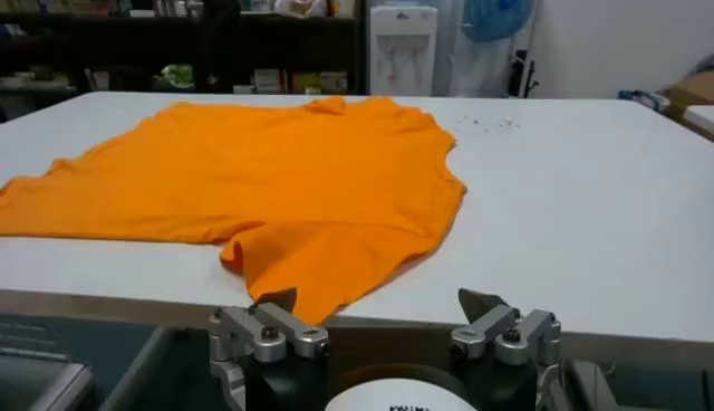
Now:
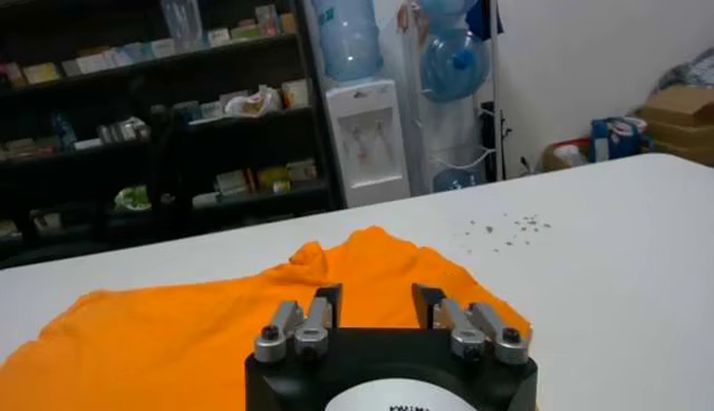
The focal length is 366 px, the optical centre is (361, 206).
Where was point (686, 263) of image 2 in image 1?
[595, 156]
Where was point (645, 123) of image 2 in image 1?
[668, 102]
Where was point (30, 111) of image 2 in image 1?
out of view
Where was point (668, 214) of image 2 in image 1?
[605, 133]
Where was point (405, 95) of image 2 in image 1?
[445, 26]
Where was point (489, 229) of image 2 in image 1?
[475, 122]
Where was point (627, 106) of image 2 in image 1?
[658, 84]
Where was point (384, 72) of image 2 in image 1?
[430, 1]
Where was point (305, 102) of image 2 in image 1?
[349, 13]
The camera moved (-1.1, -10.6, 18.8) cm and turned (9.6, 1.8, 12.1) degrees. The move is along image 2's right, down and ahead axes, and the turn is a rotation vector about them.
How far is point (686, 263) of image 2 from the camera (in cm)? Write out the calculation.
In image 1: (595, 156)
Lens distortion: small
With the camera's turn undone = (595, 156) rotated by (-9.6, -1.8, -12.1) degrees = (566, 173)
Disparity in x = 566 - 686 = -120 px
Pixels from centre = 566 - 361 = 205 px
Depth = (focal length · move right - pixels from centre · move ahead) / disparity = (366 · (-1.1) - 205 · 18.8) / (-120) = (-402.6 - 3854) / (-120) = -4256.6 / (-120) = 35.5 cm
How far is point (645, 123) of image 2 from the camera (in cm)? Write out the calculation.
In image 1: (668, 102)
Lens distortion: small
With the camera's turn undone = (668, 102) rotated by (-9.6, -1.8, -12.1) degrees = (616, 111)
Disparity in x = 616 - 645 = -29 px
Pixels from centre = 616 - 361 = 255 px
Depth = (focal length · move right - pixels from centre · move ahead) / disparity = (366 · (-1.1) - 255 · 18.8) / (-29) = (-402.6 - 4794) / (-29) = -5196.6 / (-29) = 179.2 cm
